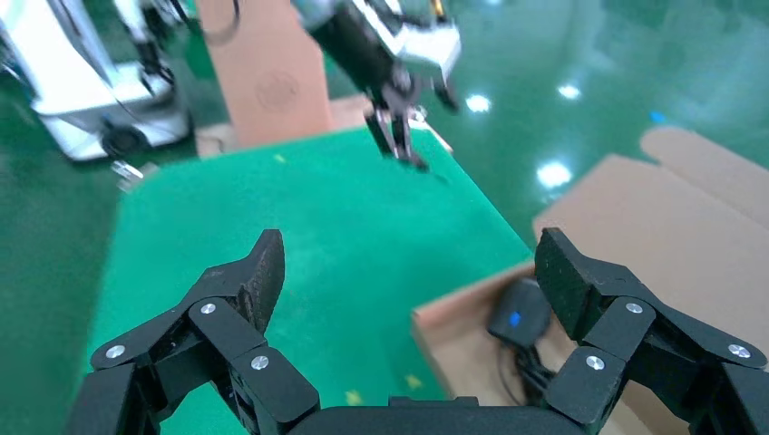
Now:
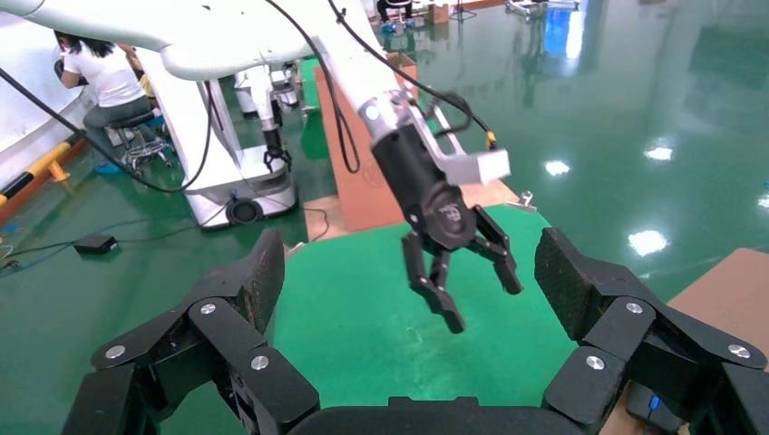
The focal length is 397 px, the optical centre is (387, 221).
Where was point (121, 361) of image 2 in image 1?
on the gripper
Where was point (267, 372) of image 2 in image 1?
on the gripper
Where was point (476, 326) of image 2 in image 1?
[363, 264]
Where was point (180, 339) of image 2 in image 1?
on the gripper
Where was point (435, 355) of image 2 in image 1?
[313, 298]
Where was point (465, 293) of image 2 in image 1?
[355, 229]
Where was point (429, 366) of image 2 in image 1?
[304, 310]
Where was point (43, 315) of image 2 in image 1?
out of view
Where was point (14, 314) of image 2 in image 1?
out of view
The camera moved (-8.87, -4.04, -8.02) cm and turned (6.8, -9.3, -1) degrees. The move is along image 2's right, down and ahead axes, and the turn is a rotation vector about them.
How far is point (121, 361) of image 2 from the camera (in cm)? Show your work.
Same point in image 1: it moves with the camera, so can't triangulate
Depth by eye ~ 8.5 cm
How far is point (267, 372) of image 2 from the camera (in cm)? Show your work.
Same point in image 1: it moves with the camera, so can't triangulate
Depth by eye ~ 8.0 cm
